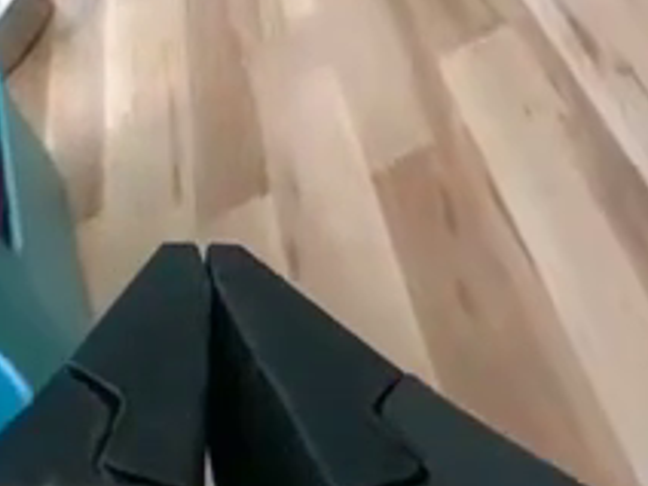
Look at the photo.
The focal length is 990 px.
how far away is the point at (96,270) from the camera in this shot
(Unit: mm) A rough figure will do. Format: JSON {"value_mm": 477}
the point at (637,187) vs the point at (374,435), which is further away
Format: JSON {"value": "point at (637,187)"}
How far apart, point to point, are the point at (374,435) and the point at (637,187)? (Unit: mm) A rough figure will do. Format: JSON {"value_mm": 315}
From this vantage point, how far off is the point at (307,386)? (Unit: mm) A rough figure will do. Format: JSON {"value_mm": 76}
At what distance from the camera does the point at (258,126) appear? (Unit: mm) A rough figure will do. Format: JSON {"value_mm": 487}
